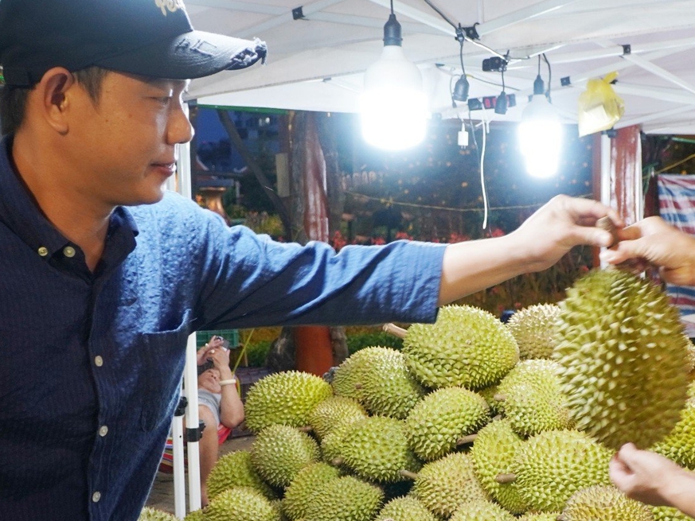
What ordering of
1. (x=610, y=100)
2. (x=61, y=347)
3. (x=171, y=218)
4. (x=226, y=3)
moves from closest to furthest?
(x=61, y=347) < (x=171, y=218) < (x=610, y=100) < (x=226, y=3)

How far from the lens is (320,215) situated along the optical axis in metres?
10.5

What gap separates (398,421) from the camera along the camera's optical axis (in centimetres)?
364

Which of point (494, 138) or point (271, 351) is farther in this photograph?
point (494, 138)

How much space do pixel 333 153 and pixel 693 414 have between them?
9900 millimetres

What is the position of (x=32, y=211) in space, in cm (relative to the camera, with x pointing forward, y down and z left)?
(154, -6, 44)

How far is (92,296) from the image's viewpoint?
5.12 ft

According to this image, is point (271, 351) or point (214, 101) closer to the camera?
point (214, 101)

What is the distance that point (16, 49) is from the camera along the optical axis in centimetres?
153

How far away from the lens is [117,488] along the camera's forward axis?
159cm

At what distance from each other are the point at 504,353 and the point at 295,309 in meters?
1.91

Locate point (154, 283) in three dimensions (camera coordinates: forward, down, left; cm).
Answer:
(171, 4, 31)

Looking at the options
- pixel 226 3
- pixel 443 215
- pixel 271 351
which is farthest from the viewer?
pixel 443 215

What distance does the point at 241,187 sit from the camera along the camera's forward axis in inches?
579

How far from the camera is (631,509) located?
2.87 meters

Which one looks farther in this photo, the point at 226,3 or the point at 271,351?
the point at 271,351

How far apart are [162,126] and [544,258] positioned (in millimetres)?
783

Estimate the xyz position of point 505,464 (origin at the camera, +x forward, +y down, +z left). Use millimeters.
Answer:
(3291, 665, -516)

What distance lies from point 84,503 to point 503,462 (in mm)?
2010

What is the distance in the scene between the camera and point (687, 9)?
4470 mm

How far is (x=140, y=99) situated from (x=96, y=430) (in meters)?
0.48

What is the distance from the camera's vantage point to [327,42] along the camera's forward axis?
16.6 ft

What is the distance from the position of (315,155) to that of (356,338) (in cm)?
239
